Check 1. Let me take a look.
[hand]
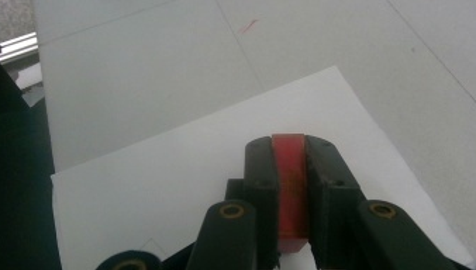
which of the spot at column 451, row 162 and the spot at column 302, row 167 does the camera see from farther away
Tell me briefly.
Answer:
The spot at column 451, row 162 is farther.
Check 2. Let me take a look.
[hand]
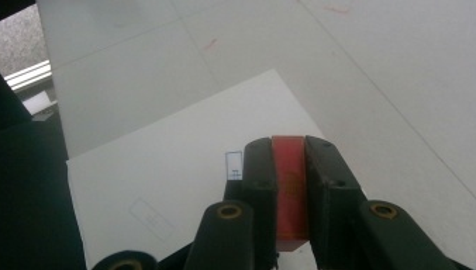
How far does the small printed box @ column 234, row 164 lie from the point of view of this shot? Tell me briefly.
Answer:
Roughly 18 cm.
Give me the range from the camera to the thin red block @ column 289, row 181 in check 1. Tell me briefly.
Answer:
Around 10 cm.
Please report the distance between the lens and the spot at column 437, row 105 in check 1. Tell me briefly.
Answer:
The depth is 14 cm.
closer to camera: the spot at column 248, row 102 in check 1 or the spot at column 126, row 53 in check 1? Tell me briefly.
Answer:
Closer: the spot at column 248, row 102 in check 1
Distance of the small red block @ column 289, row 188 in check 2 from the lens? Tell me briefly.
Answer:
9 cm, roughly.
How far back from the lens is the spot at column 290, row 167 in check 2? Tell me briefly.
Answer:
Estimated at 10 cm.
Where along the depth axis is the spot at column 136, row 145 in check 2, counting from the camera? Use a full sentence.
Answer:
The spot at column 136, row 145 in check 2 sits about 20 cm away.
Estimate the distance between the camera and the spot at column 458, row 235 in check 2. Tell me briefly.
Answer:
Roughly 14 cm.
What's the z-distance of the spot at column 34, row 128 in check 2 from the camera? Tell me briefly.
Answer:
Around 22 cm.
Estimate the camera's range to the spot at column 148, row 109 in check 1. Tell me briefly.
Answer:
I'd estimate 16 cm.
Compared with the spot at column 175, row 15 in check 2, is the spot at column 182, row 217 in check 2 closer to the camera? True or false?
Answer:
True
